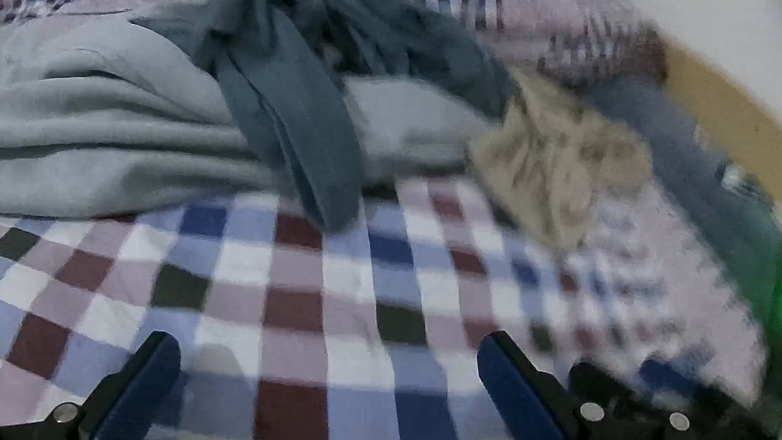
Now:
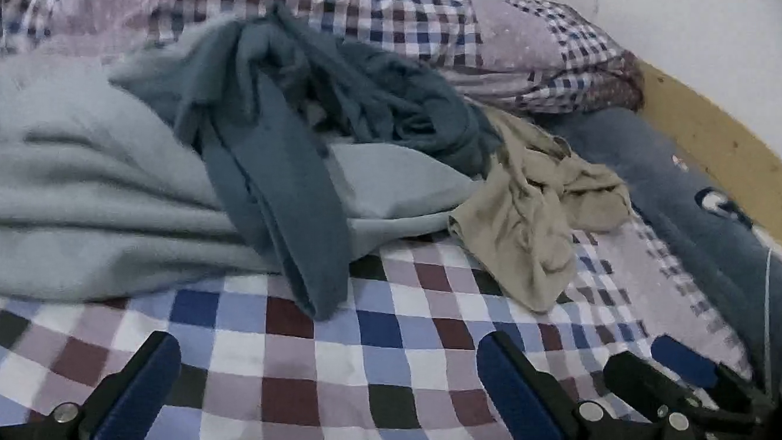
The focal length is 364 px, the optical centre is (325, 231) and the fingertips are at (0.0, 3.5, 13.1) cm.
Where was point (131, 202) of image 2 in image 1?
[145, 123]
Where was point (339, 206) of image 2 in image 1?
[352, 129]
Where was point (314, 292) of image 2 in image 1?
[325, 205]
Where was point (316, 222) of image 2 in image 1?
[329, 141]
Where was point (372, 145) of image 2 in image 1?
[387, 79]
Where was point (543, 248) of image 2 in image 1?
[561, 191]
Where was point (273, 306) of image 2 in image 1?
[282, 222]
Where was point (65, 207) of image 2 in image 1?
[80, 131]
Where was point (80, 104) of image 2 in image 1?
[99, 40]
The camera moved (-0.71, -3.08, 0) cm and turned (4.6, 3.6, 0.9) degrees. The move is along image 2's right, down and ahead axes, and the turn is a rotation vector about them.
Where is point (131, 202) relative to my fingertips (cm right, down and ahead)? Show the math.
In image 1: (145, 123)
Lens distortion: too large to triangulate
Depth by eye ~ 19.0 cm
Right of the camera ~ -11.3 cm
Down from the camera ~ -1.7 cm
From the fingertips = (right, down, depth) - fingertips = (-11.3, -1.7, 19.0) - (0.0, 3.5, 13.1) = (-11.3, -5.2, 5.9) cm
Between the fingers? no
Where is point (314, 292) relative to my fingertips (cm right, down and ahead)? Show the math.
In image 1: (325, 205)
Lens distortion: small
Without the rotation = (325, 205) rotated by (-4.6, -3.6, -0.9) degrees = (302, 234)
Parallax in y = 234 - 292 = -58 px
Pixels from centre = 234 - 231 = 3 px
Depth = (focal length * move down - pixels from centre * move ahead) / parallax = (364 * (-3.08) - 3 * 0) / (-58) = (-1121.12 - 0) / (-58) = -1121.12 / (-58) = 19.3 cm
Right of the camera = (x - centre x) * depth / focal length = (314 - 325) * 19.3 / 364 = -0.6 cm
Down from the camera = (y - centre y) * depth / focal length = (292 - 231) * 19.3 / 364 = 3.2 cm
From the fingertips = (right, down, depth) - fingertips = (-0.6, 3.2, 19.3) - (0.0, 3.5, 13.1) = (-0.6, -0.3, 6.2) cm
Between the fingers? no
